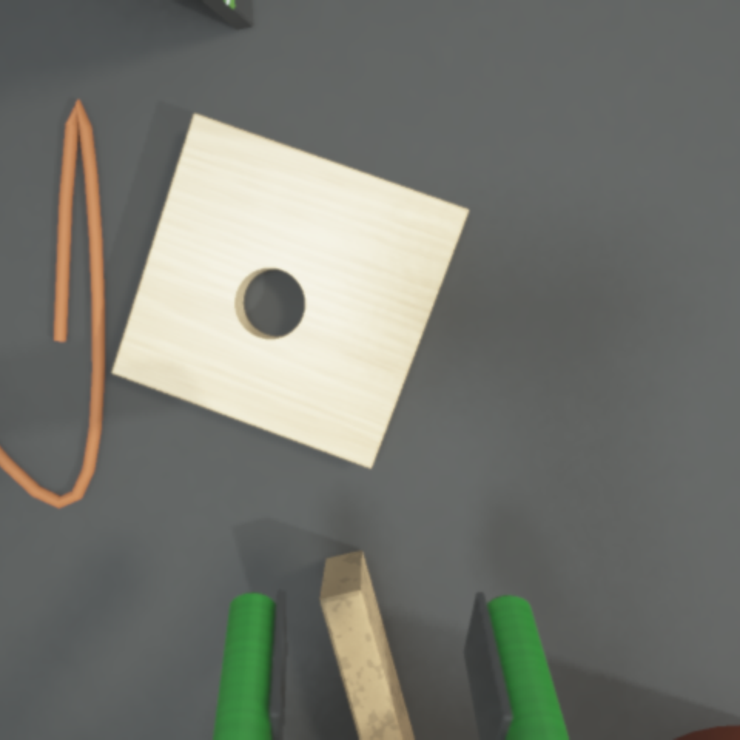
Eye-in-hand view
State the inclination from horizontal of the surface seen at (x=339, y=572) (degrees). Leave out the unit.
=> 90
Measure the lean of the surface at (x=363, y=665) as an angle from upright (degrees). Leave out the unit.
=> 90
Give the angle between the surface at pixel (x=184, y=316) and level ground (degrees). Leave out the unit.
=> 0
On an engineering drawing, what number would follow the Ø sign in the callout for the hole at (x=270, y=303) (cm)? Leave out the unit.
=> 1.8
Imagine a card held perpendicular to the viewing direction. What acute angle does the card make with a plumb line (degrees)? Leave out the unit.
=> 83
